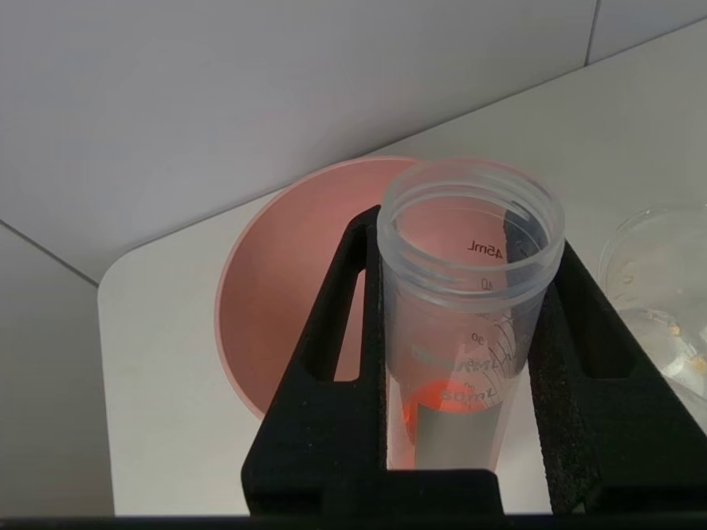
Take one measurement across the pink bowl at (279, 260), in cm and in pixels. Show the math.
Real span ≈ 12.5 cm
Edges: (224, 370), (350, 161)
Apparent span = √((350 − 224)² + (370 − 161)²) = 244 px
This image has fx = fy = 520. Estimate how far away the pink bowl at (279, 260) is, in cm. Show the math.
Depth = focal length × real span / apparent span = 520 × 12.5 / 244 = 26.6 cm
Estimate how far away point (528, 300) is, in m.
0.09
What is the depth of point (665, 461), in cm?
6.4
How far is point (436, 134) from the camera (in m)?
0.38
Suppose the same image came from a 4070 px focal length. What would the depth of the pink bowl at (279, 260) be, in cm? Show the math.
Depth = focal length × real span / apparent span = 4070 × 12.5 / 244 = 208.5 cm
